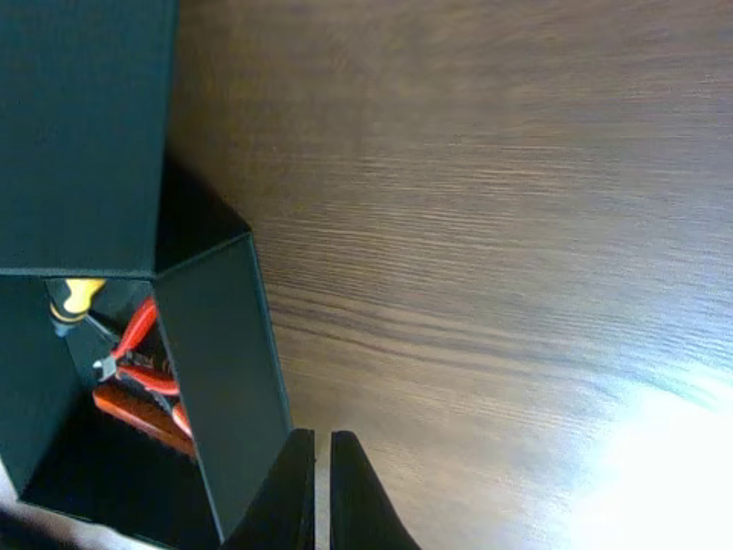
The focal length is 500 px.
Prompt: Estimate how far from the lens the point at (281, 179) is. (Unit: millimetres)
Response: approx. 267mm

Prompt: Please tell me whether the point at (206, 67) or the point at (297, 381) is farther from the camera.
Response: the point at (297, 381)

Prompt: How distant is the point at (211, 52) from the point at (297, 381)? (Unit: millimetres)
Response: approx. 198mm

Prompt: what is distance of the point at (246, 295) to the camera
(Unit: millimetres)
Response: approx. 281mm

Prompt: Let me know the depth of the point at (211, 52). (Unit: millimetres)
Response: approx. 254mm

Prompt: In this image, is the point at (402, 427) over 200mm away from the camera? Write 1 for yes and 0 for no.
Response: 1

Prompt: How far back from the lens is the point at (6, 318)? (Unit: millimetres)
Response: approx. 329mm

